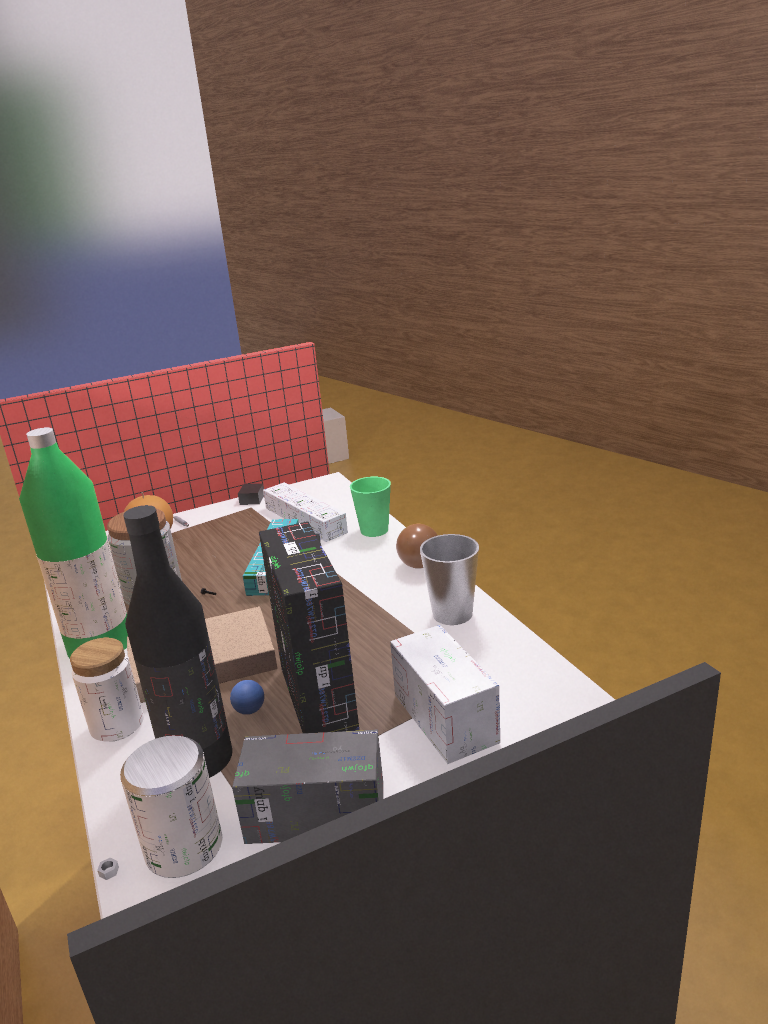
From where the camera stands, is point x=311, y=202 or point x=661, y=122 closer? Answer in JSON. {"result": "point x=661, y=122"}
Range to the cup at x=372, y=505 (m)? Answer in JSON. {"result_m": 1.28}
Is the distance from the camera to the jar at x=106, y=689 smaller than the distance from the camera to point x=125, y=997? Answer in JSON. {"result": false}
